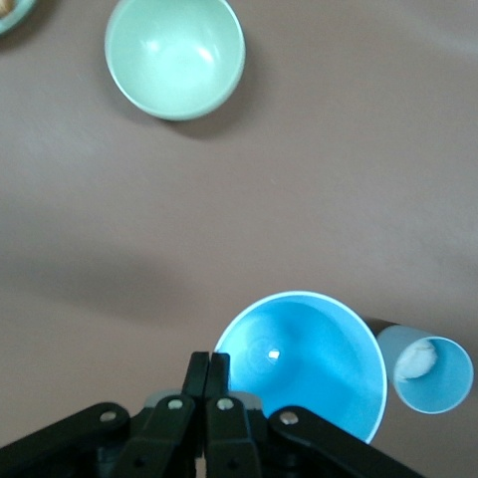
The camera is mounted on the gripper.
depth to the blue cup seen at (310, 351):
21 centimeters
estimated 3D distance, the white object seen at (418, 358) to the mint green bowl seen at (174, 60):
42 centimeters
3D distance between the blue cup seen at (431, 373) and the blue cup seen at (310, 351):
27 centimeters
